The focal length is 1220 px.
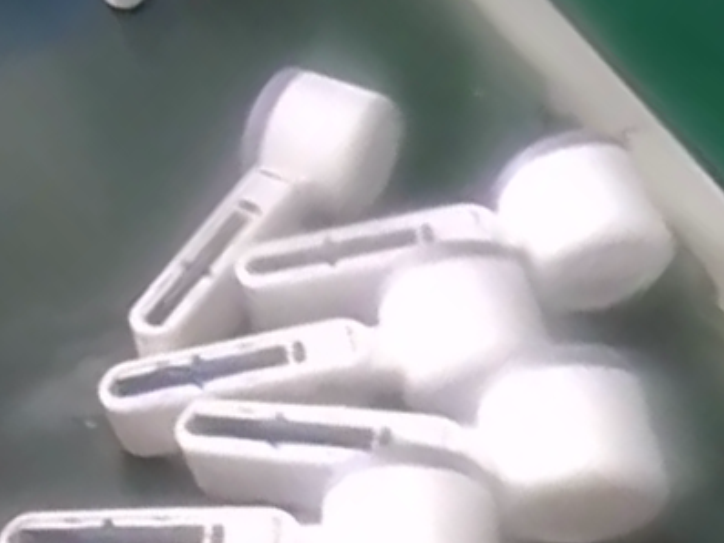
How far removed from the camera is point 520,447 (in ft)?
1.398

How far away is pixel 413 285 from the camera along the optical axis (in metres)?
0.466

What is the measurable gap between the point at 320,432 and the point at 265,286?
0.072 metres

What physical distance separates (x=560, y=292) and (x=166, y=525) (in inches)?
6.83

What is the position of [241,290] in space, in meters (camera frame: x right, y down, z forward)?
(-0.048, 0.008, 0.478)

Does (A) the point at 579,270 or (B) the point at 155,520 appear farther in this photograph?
(A) the point at 579,270

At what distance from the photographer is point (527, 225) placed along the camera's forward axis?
1.596ft

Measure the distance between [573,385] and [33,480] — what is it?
0.216 metres

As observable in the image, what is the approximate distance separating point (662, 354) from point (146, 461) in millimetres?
200

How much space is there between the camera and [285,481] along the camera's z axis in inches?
17.05

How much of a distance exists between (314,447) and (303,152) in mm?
141

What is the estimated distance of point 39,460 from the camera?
482mm

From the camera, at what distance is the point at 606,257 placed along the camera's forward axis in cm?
47.7

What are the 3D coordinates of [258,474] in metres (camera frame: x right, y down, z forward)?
(-0.038, 0.073, 0.436)

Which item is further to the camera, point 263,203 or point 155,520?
point 263,203

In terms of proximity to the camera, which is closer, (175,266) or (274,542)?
(274,542)

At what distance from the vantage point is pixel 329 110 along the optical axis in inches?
20.52

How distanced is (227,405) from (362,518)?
6.8 cm

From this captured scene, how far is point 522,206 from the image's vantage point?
492 millimetres

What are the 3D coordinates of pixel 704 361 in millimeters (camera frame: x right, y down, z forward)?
(128, 34, 480)

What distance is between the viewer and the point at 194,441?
0.439 metres
